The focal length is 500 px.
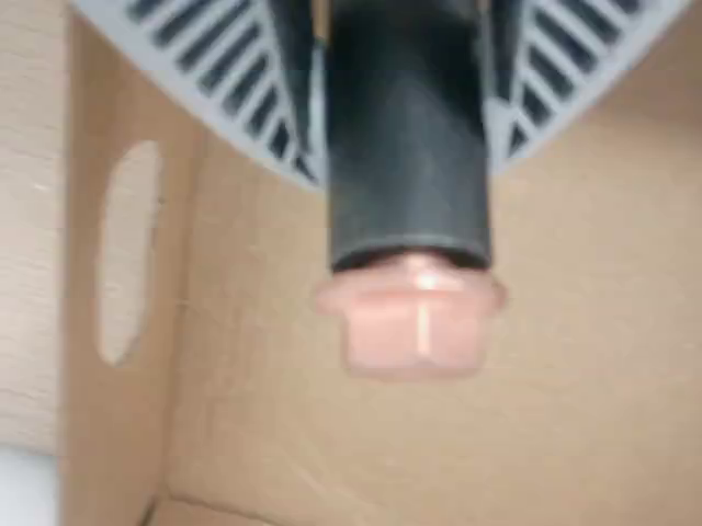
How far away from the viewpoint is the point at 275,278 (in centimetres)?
20.7

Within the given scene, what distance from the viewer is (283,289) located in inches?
8.14

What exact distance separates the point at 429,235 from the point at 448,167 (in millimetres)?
17

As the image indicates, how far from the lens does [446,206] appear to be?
0.105 metres

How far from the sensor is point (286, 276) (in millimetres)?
206

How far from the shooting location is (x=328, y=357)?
205 mm

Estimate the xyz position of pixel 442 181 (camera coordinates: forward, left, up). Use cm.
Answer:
(10.7, -2.1, 1.6)

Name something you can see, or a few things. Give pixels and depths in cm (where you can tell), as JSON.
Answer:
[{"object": "black sleeve", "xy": [408, 132], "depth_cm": 10.9}, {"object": "box wall", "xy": [122, 328]}]

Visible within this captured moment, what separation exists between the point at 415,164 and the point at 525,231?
0.109 metres

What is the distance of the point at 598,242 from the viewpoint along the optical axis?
0.197 metres

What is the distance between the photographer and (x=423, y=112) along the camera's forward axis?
11.0cm

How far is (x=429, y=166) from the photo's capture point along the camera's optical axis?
0.352 feet

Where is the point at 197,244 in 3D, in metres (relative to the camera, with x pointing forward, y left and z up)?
(0.209, 0.062, 0.004)
